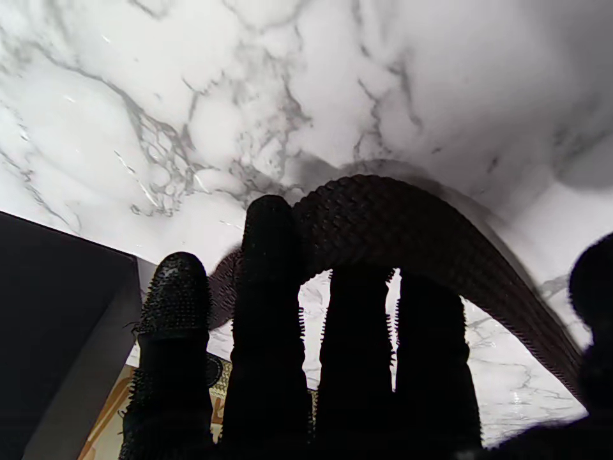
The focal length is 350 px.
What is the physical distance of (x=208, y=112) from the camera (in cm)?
12.4

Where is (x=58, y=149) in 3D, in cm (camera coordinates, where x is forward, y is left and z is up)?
(15.9, 10.5, 3.5)

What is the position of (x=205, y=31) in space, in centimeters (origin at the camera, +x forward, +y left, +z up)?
(10.1, 2.8, 5.6)

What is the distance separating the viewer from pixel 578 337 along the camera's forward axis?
0.18 m

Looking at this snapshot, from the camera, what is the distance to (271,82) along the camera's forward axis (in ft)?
0.36

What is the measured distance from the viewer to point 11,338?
0.18m

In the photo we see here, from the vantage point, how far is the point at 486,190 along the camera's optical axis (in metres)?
0.12

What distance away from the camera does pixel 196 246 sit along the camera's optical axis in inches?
7.88

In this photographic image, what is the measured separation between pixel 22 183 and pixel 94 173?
0.05m

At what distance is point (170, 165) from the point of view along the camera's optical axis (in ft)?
0.49

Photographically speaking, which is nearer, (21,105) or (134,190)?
(21,105)

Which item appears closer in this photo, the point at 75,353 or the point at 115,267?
the point at 75,353

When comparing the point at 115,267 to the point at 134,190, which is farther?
the point at 115,267

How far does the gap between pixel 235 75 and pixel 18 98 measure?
0.09m

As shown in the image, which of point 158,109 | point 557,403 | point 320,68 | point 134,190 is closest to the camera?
point 320,68

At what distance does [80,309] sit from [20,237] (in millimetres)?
55

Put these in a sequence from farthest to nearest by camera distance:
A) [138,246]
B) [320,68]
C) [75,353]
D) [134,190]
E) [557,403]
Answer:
[557,403] > [138,246] > [75,353] > [134,190] > [320,68]

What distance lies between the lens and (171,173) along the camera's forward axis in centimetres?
15.5

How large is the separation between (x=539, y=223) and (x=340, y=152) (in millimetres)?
83

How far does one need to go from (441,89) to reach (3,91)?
15.7 cm

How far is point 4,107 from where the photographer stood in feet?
0.48

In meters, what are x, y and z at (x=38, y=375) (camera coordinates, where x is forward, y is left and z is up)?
(0.181, 0.131, -0.072)

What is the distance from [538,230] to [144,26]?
15.3cm
